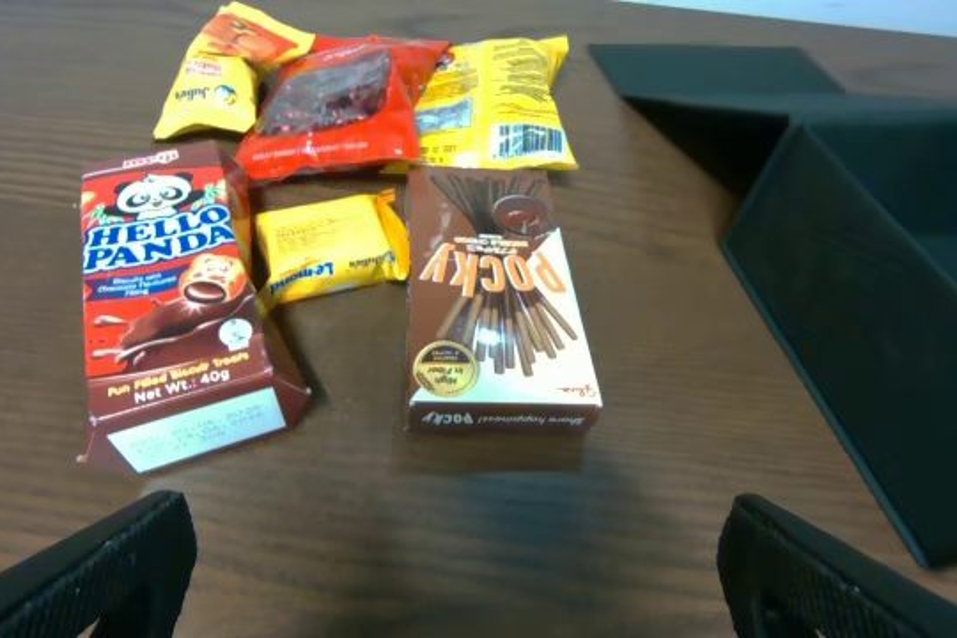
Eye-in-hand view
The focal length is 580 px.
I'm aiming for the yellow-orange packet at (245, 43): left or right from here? Left.
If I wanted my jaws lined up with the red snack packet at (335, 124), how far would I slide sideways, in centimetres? Left: 6.3cm.
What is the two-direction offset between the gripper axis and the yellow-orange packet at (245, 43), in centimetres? Left: 13.2cm and up: 7.0cm.
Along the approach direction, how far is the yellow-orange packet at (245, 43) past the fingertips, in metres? About 0.333m.
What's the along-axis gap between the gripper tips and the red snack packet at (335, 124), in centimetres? About 25.0cm.
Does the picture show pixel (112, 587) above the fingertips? No.
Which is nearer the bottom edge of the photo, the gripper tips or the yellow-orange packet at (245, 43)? The gripper tips.
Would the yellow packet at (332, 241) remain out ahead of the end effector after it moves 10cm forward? Yes.
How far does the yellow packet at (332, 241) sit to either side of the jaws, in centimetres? Left: 5.5cm.
